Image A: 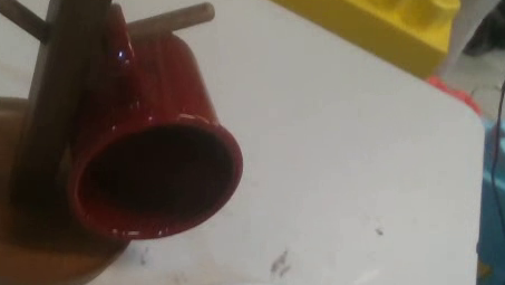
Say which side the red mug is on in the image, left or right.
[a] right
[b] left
b
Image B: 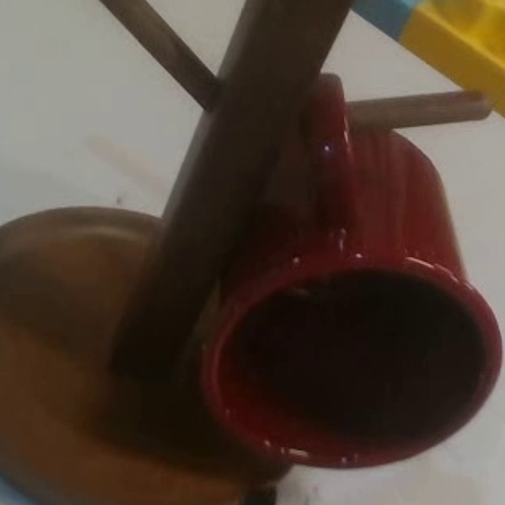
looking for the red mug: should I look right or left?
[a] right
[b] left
a
